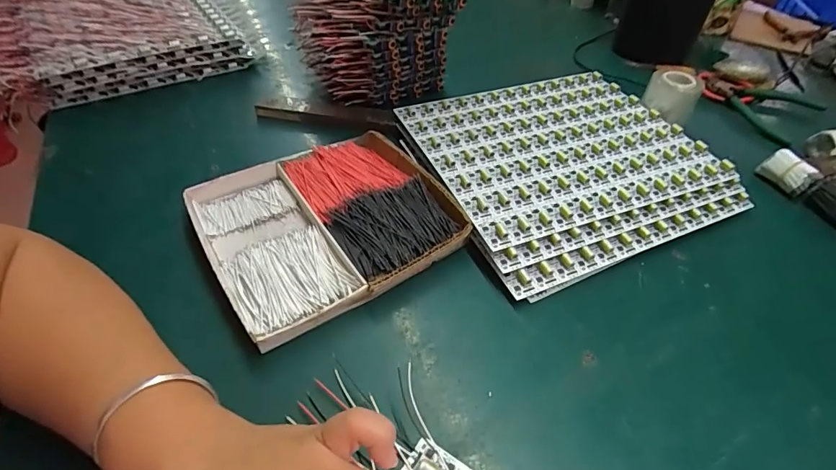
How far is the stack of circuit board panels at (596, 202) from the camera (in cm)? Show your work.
Opposite edges: (489, 262), (728, 159)
True span ≈ 28.2 cm
Span in pixels = sqrt((728 - 489)^2 + (262 - 159)^2) = 260 px
Focal length ≈ 430 px
Distance from the camera = focal length * true span / span in pixels = 430 * 28.2 / 260 = 46.6 cm
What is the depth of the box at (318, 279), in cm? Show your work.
Opposite edges: (223, 293), (442, 185)
True span ≈ 22.6 cm
Span in pixels = sqrt((442 - 223)^2 + (293 - 185)^2) = 244 px
Distance from the camera = focal length * true span / span in pixels = 430 * 22.6 / 244 = 39.8 cm
